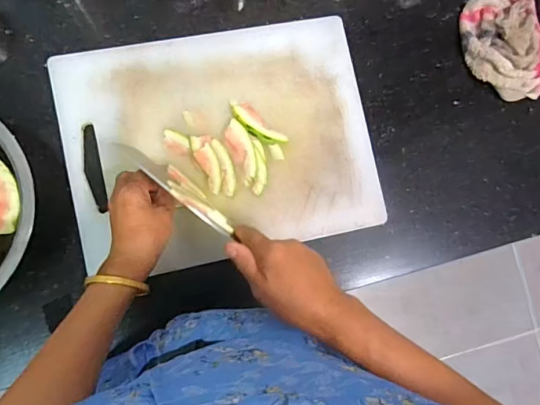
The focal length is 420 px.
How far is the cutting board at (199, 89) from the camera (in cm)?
54.5
